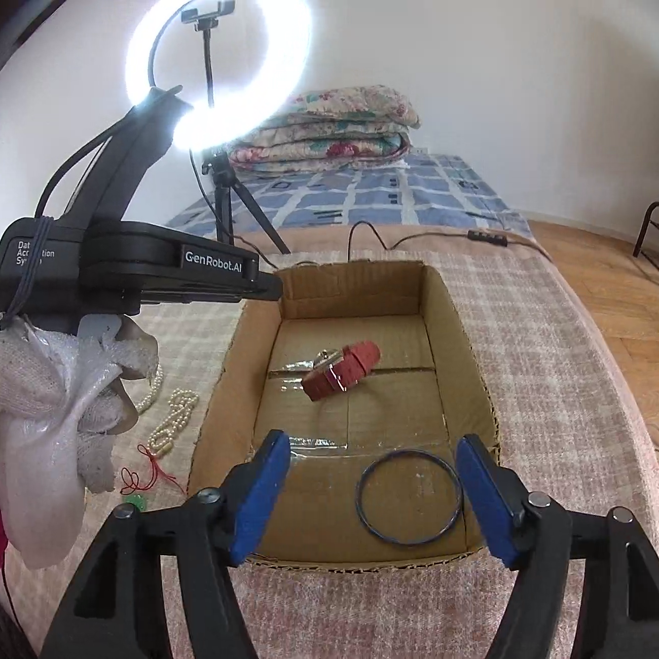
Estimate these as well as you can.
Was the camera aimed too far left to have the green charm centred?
no
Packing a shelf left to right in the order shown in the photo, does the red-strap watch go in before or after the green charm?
after
